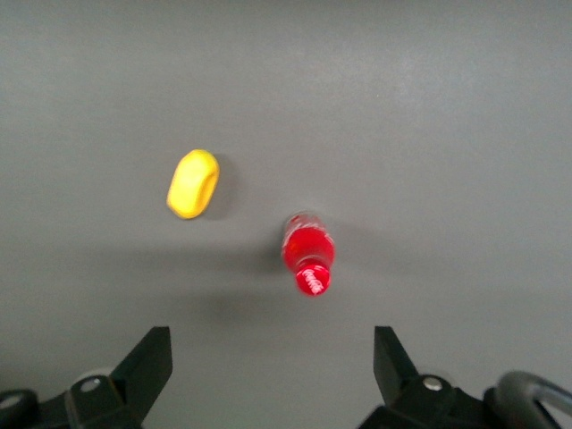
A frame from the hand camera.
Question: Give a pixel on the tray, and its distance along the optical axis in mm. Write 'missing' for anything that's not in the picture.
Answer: missing

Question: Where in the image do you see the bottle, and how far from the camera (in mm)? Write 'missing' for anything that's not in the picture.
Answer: (x=307, y=255), 269 mm

